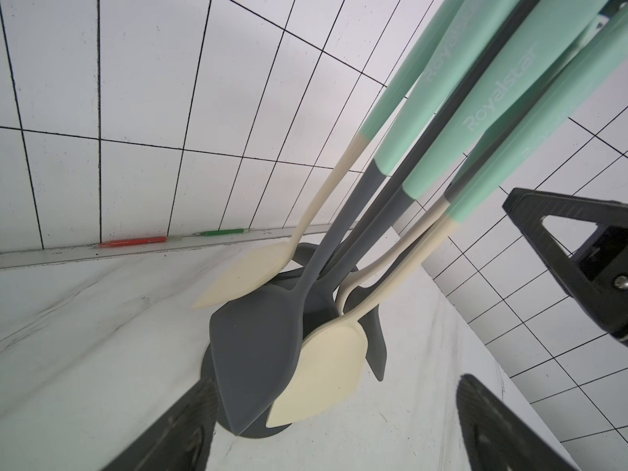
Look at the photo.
less depth (the point at column 214, row 62 vs the point at column 397, row 372)	point at column 214, row 62
est. distance the point at column 72, row 246 to the point at column 400, row 317 (centimeters)	52.8
farther one between the point at column 605, row 385 and the point at column 218, row 436	point at column 605, row 385
